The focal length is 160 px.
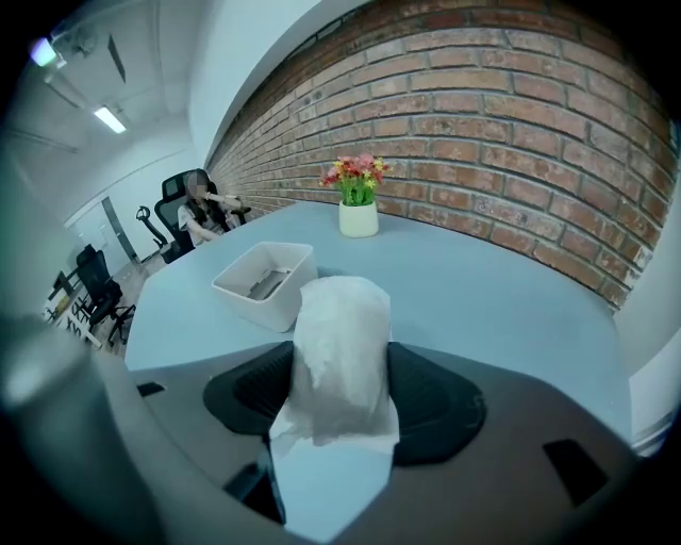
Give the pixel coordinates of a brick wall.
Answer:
(511, 117)

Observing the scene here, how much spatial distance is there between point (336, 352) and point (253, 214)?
1.803m

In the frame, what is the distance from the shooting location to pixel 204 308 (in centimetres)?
25.2

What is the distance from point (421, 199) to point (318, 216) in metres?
0.341

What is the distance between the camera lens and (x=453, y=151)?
0.273 m

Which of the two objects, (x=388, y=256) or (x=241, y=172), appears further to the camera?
(x=241, y=172)

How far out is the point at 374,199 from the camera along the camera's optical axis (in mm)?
361

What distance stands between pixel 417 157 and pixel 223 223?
1.276 meters

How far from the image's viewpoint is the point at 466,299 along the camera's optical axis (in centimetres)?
21.2

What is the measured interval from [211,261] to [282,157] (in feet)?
2.173

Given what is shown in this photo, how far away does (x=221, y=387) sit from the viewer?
38 mm

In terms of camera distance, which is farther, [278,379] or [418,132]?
[418,132]

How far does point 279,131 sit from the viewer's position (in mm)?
626

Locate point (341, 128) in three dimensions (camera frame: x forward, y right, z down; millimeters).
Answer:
(432, 1, -476)

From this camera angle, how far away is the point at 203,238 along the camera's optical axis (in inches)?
33.90

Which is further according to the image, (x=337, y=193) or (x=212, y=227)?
(x=212, y=227)

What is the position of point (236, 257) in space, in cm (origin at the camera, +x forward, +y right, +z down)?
(39.3, -28.4, -3.7)

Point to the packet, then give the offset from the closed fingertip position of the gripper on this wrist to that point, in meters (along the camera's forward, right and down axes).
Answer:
(341,346), offset (-0.027, 0.007, -0.013)

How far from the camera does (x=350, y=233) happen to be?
1.287 feet

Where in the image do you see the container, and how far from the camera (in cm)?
[262, 302], 16.6 cm
